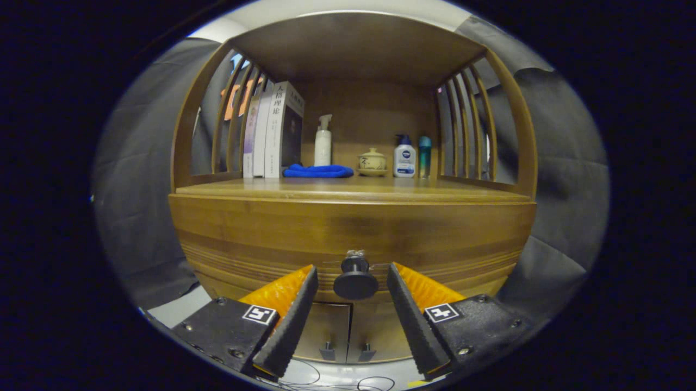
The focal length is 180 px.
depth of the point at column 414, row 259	15.2 cm
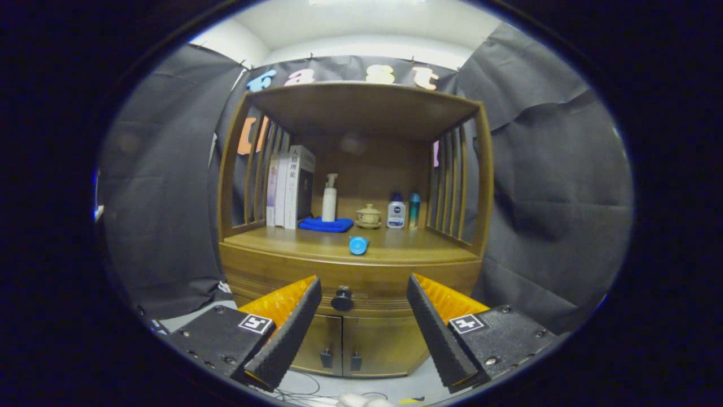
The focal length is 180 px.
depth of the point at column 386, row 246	39.7 cm
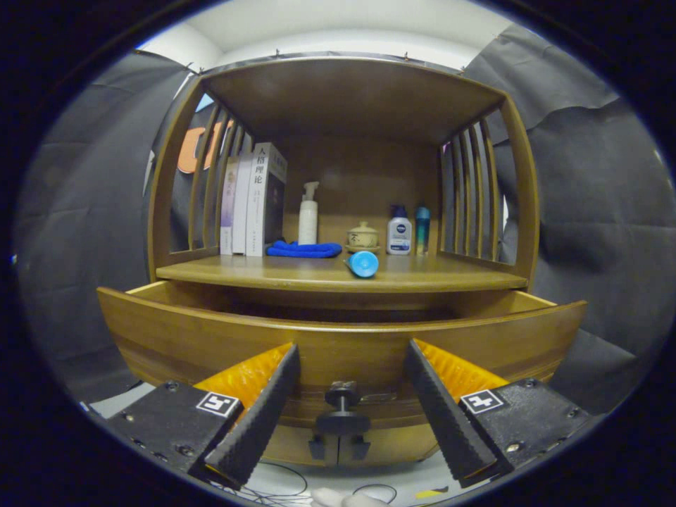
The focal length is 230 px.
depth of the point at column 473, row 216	41.5 cm
